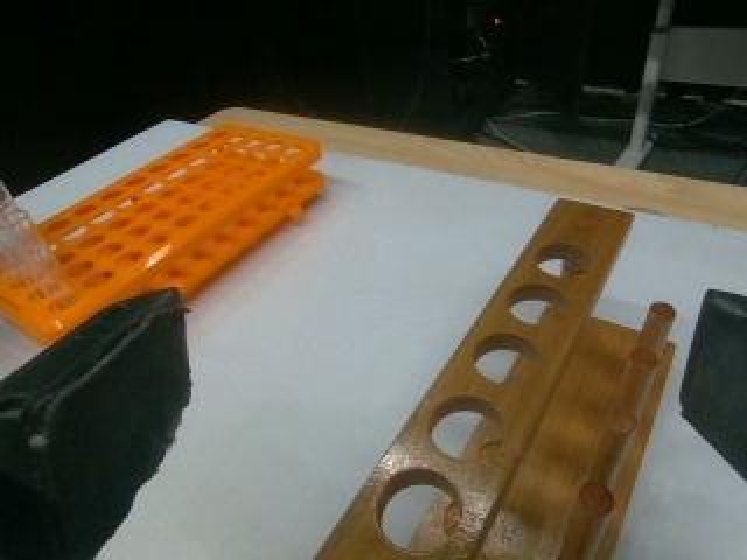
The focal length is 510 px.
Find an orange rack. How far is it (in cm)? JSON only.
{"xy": [150, 236], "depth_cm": 33.3}
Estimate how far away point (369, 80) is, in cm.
155.3
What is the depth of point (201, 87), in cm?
143.2
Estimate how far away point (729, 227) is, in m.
0.372
